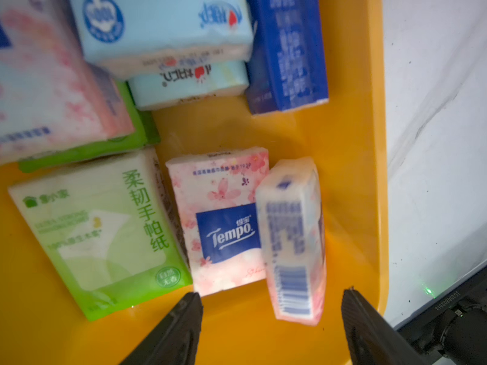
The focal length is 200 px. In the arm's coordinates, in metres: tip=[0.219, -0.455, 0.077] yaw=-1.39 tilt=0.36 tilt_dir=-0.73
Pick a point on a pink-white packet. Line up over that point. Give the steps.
Pink-white packet: pixel (293, 240)
Spot straight below the gripper: (254, 273)
Gap right in the image ≈ 0.014 m
Gap up in the image ≈ 0.026 m
Image right, in the arm's axes = (cos(yaw), sin(yaw)) = (cos(-1.39), sin(-1.39)) = (0.180, -0.984)
Image up, in the arm's axes = (-sin(yaw), cos(yaw)) = (0.984, 0.180)
Move = gap right · image right + gap up · image up = 0.014 · (0.180, -0.984) + 0.026 · (0.984, 0.180) = (0.028, -0.009) m
Target = tip + move = (0.219, -0.455) + (0.028, -0.009) = (0.247, -0.464) m
Distance to move = √(0.028² + (-0.009)²) = 0.029 m
Lined up already (within 0.02 m)? 0.029 ≥ 0.02, so no
